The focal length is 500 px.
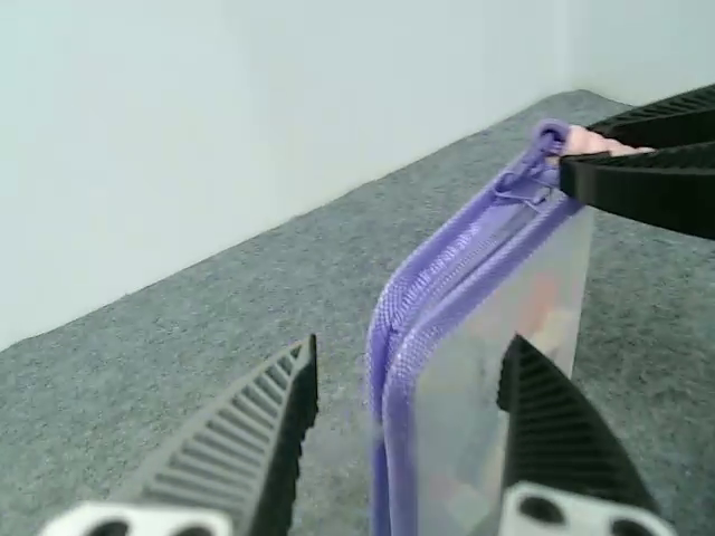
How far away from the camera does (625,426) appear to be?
32.7 centimetres

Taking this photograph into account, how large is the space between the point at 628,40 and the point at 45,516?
0.87 meters

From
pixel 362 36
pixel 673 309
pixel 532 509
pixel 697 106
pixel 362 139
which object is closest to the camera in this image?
pixel 532 509

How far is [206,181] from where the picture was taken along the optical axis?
0.55 meters

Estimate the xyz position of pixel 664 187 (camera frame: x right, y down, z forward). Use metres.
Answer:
(0.082, -0.022, 0.135)

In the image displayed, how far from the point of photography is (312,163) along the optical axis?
0.62 m

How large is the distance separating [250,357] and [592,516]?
1.277 feet

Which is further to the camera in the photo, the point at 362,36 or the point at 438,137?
the point at 438,137

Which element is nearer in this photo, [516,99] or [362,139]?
[362,139]

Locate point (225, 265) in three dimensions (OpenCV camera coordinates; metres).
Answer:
(-0.146, -0.003, 0.567)

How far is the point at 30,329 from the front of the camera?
510 millimetres

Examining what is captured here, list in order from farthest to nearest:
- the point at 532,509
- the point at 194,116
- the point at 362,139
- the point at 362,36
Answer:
the point at 362,139, the point at 362,36, the point at 194,116, the point at 532,509

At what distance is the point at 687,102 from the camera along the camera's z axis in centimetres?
16.6

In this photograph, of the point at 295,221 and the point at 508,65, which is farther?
the point at 508,65

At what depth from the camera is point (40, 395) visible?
1.445 feet

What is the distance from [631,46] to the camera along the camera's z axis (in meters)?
0.72

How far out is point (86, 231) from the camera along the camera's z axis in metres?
0.50

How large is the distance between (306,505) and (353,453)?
0.147 ft

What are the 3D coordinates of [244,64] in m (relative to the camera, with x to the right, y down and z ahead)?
(-0.115, -0.212, 0.525)

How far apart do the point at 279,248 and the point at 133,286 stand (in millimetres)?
163

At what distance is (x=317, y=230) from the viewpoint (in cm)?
59.6

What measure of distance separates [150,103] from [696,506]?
529mm

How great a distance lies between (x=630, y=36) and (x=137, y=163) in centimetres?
68.2
